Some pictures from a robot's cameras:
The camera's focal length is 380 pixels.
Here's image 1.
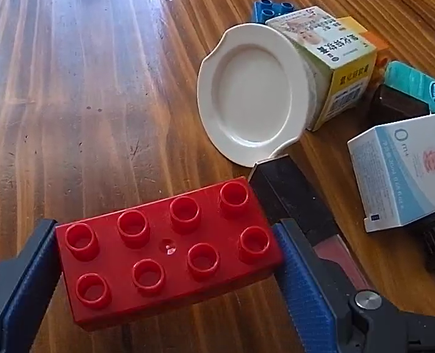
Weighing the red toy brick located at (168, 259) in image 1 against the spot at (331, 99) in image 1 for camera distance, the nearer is the red toy brick located at (168, 259) in image 1.
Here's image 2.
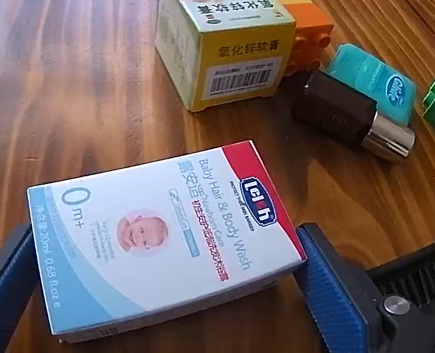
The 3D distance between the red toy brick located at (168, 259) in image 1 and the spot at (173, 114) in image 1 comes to 11.5 cm.
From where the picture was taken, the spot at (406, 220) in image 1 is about 14.9 cm away.
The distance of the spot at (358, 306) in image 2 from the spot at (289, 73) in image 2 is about 13.1 cm.
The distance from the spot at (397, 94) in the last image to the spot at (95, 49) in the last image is 15.7 cm.
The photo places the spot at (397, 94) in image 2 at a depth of 17.3 cm.
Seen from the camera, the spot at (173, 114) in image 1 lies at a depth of 20.2 cm.
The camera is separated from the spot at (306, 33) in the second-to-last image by 18.6 cm.
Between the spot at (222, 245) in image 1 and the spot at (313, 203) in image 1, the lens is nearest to the spot at (222, 245) in image 1.
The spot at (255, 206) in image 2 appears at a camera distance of 11.3 cm.
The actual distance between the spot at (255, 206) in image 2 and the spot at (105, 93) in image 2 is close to 9.3 cm.
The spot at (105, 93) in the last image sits 16.3 cm from the camera.
